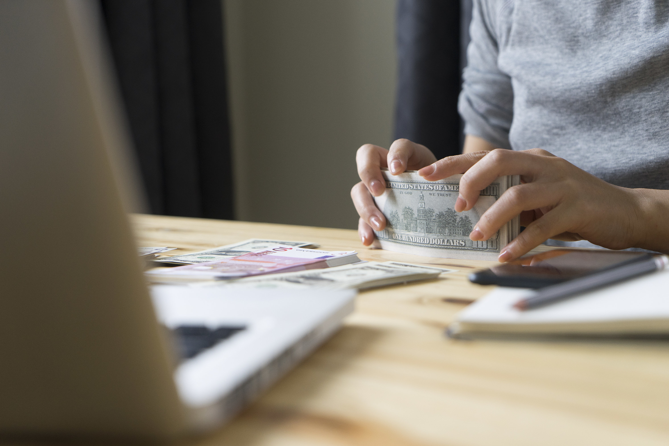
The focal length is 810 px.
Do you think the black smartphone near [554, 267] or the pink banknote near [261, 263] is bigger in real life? the pink banknote
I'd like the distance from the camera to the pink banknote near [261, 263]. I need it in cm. about 66.8cm
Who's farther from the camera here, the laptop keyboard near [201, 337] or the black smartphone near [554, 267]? the black smartphone
